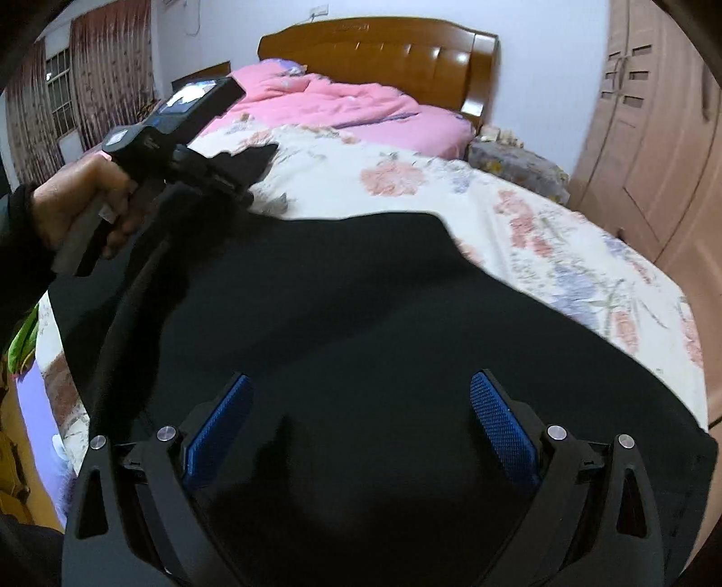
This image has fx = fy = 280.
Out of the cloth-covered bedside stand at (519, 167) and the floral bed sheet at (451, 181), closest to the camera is the floral bed sheet.
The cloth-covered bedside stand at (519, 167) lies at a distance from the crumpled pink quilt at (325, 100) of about 93.2 centimeters.
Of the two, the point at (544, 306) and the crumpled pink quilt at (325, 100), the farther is the crumpled pink quilt at (325, 100).
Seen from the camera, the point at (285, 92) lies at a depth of 106.8 centimeters.
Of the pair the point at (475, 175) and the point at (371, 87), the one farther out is the point at (371, 87).
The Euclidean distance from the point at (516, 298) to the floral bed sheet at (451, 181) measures 23.1 centimeters.
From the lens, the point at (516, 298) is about 17.2 centimeters away.
